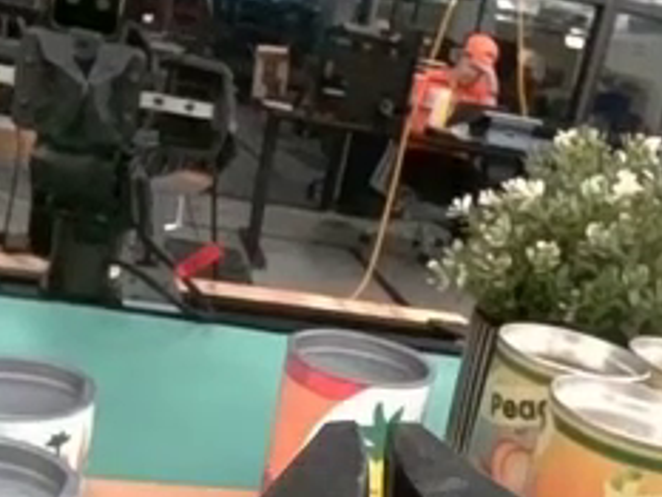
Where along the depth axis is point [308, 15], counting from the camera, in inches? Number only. 197.4
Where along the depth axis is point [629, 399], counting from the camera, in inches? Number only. 14.0
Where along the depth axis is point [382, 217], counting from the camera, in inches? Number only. 195.1
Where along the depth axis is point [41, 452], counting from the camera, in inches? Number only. 11.9
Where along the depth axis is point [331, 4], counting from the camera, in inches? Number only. 197.7
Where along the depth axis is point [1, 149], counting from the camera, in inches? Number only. 69.6
